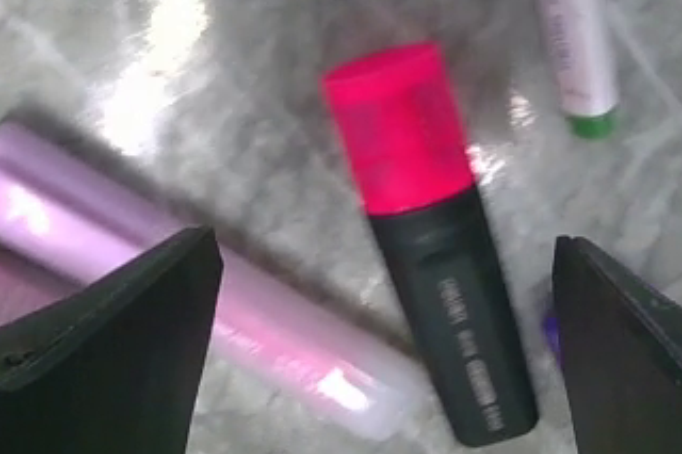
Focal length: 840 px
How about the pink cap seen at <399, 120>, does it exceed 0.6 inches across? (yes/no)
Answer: yes
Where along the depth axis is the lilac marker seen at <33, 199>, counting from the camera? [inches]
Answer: Depth: 6.9 inches.
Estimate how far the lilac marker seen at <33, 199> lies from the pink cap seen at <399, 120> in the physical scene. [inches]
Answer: 3.1 inches or so.
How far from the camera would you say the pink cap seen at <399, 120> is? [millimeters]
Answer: Its depth is about 176 millimeters.
